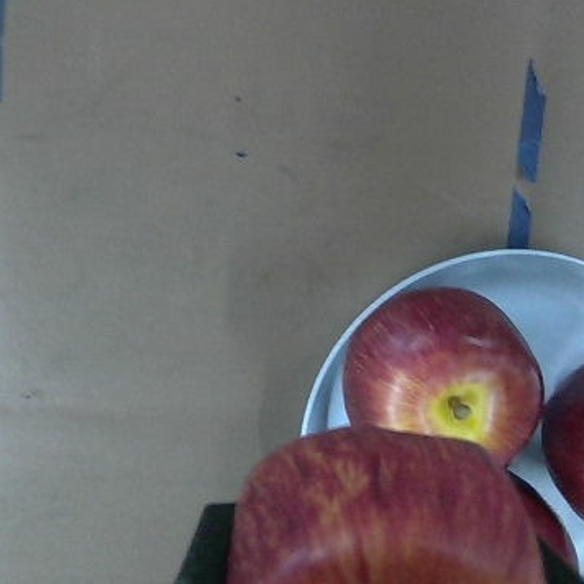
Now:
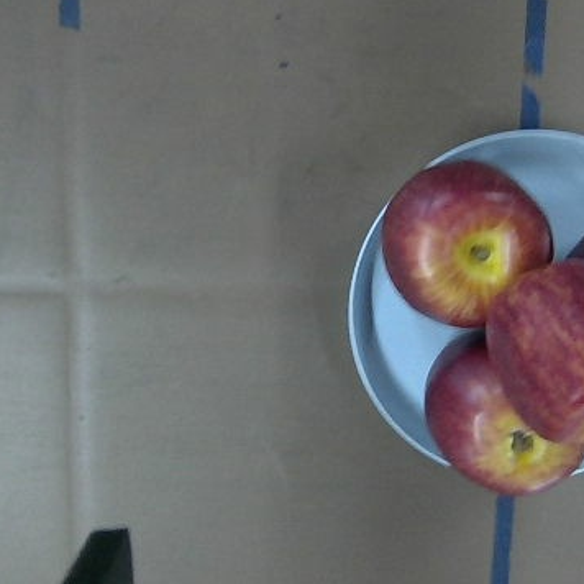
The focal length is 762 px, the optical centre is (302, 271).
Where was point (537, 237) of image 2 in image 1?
[528, 395]
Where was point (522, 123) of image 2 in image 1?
[510, 234]
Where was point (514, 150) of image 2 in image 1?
[501, 267]
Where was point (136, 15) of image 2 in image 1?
[68, 87]
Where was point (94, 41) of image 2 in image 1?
[15, 114]
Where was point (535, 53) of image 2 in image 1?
[528, 158]
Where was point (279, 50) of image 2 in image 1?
[235, 137]
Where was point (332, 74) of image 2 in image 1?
[295, 169]
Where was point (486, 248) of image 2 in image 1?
[467, 404]
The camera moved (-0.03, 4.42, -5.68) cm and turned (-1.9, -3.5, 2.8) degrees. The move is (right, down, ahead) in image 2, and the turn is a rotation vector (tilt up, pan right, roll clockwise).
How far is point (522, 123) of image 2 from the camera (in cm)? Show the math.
Same point in image 1: (510, 234)
Lens distortion: small
Corrected for the turn = (510, 234) rotated by (1.9, 3.5, -2.8) degrees = (559, 196)
Shift in y = 196 − 123 = 73 px
Pixels from centre = 196 − 271 = -75 px
Depth = (focal length × move down − pixels from centre × move ahead) ÷ shift = (762 × 4.42 − (-75) × (-5.68)) ÷ 73 = (3368.04 − 426) ÷ 73 = 2942.04 ÷ 73 = 40.3 cm
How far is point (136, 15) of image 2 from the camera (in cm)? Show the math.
Same point in image 1: (68, 87)
Lens distortion: small
Corrected for the turn = (68, 87) rotated by (1.9, 3.5, -2.8) degrees = (107, 74)
Shift in y = 74 − 15 = 59 px
Pixels from centre = 74 − 271 = -197 px
Depth = (focal length × move down − pixels from centre × move ahead) ÷ shift = (762 × 4.42 − (-197) × (-5.68)) ÷ 59 = (3368.04 − 1118.96) ÷ 59 = 2249.08 ÷ 59 = 38.1 cm
